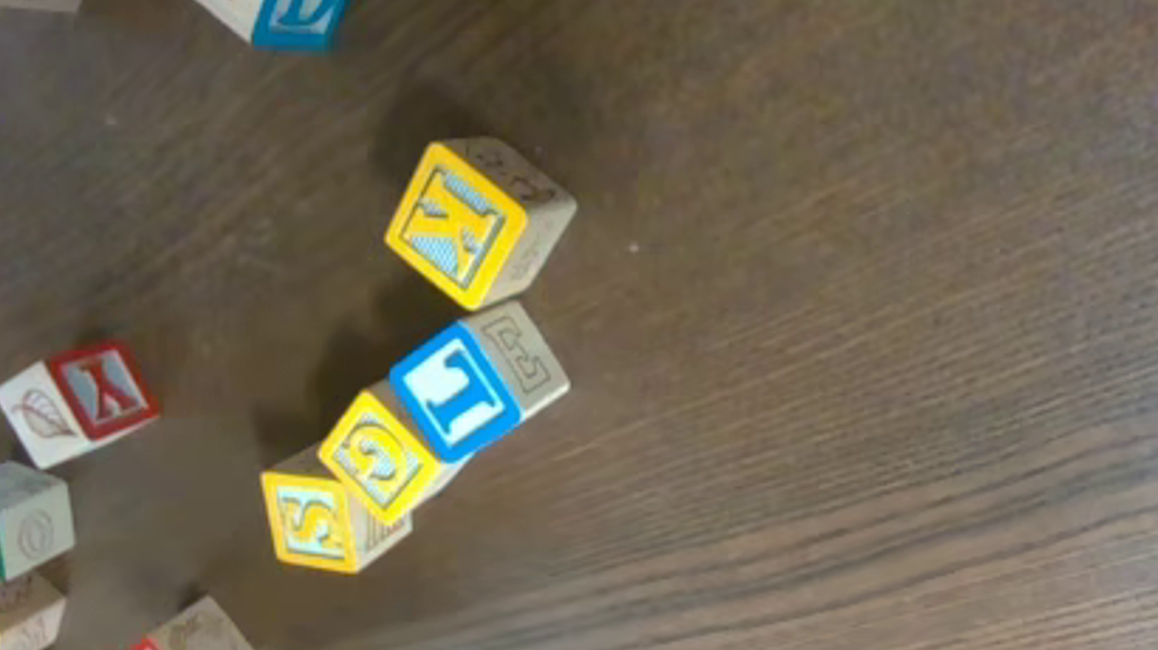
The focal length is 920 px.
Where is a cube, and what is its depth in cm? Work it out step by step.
Location: (77, 405)
Endpoints: (55, 357), (100, 448)
Size in the image = sqrt((100 - 55)^2 + (448 - 357)^2) = 102 px
Physical size ≈ 3.3 cm
Depth = focal length * physical size / size in the image = 920 * 3.3 / 102 = 29.8 cm
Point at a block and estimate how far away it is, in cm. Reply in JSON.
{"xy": [7, 510], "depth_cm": 33.2}
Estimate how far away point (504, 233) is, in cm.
21.9
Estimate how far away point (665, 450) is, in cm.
25.8
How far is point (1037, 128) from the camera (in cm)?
19.9
